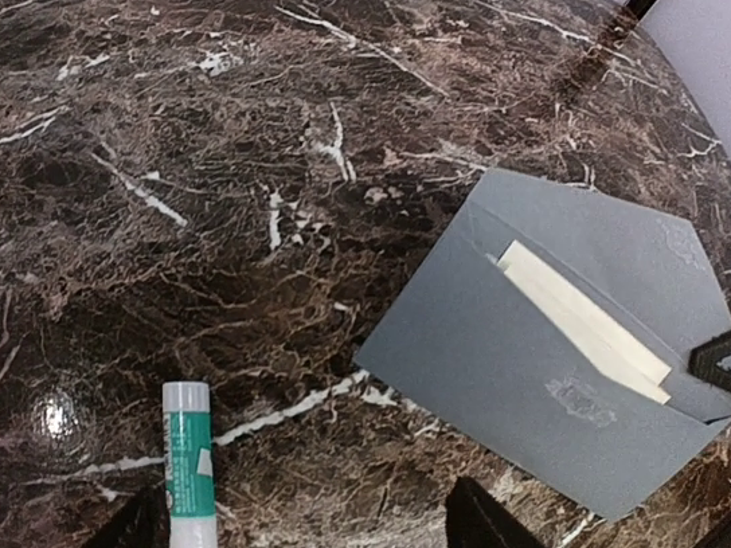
<question>Does a rightward nudge carry the envelope away from the centre or toward the centre of the image?
[A] away from the centre [B] toward the centre</question>
<answer>[A]</answer>
<question>Should a rope on the envelope be pulled rightwards to centre it in the frame?
[A] yes [B] no</question>
<answer>[B]</answer>
